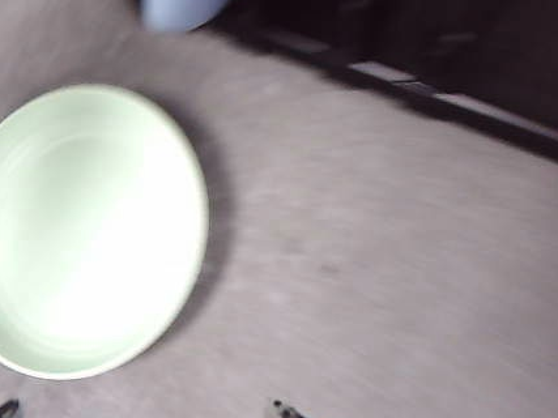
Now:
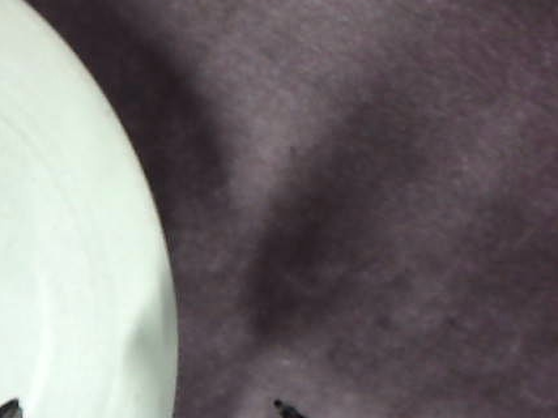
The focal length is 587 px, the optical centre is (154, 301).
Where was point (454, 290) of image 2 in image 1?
[309, 190]
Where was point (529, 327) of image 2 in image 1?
[337, 199]
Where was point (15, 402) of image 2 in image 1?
on the gripper
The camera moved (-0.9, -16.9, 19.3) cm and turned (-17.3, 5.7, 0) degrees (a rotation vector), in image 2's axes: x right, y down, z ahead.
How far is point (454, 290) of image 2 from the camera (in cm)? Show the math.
In image 1: (309, 190)
Lens distortion: small
Without the rotation = (309, 190) rotated by (17.3, -5.7, 0) degrees = (261, -6)
Shift in y = -6 - 290 = -296 px
Pixels from centre = -6 - 301 = -307 px
Depth = (focal length * move down - pixels from centre * move ahead) / shift = (587 * (-16.9) - (-307) * 19.3) / (-296) = (-9920.3 - (-5925.1)) / (-296) = -3995.2 / (-296) = 13.5 cm
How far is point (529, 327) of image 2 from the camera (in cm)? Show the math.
In image 1: (337, 199)
Lens distortion: small
Without the rotation = (337, 199) rotated by (17.3, -5.7, 0) degrees = (290, 6)
Shift in y = 6 - 327 = -321 px
Pixels from centre = 6 - 301 = -295 px
Depth = (focal length * move down - pixels from centre * move ahead) / shift = (587 * (-16.9) - (-295) * 19.3) / (-321) = (-9920.3 - (-5693.5)) / (-321) = -4226.8 / (-321) = 13.2 cm
